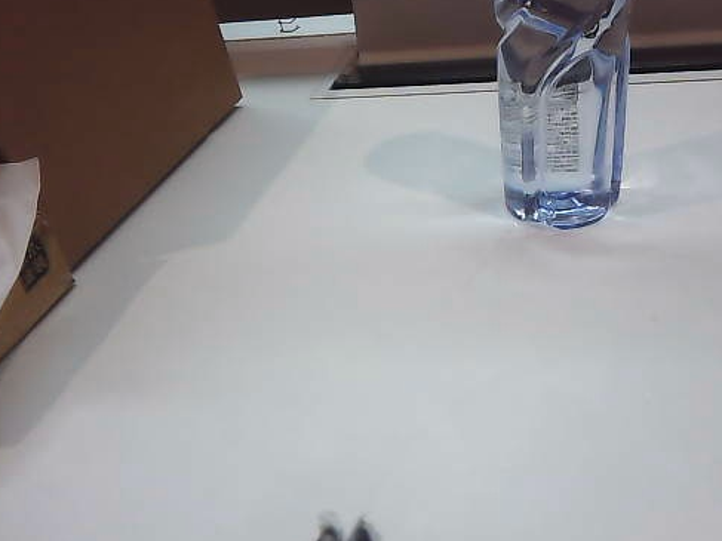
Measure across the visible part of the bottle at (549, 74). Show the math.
True span ~ 6.1 cm
Opposite edges: (497, 74), (627, 74)
Apparent span = 627 - 497 = 130 px
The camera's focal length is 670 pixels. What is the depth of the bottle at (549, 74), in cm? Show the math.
Depth = focal length * true span / apparent span = 670 * 6.1 / 130 = 31.4 cm
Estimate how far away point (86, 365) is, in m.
0.31
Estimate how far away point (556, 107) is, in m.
0.32
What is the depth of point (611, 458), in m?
0.24
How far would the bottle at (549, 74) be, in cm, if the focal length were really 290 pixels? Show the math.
Depth = focal length * true span / apparent span = 290 * 6.1 / 130 = 13.6 cm
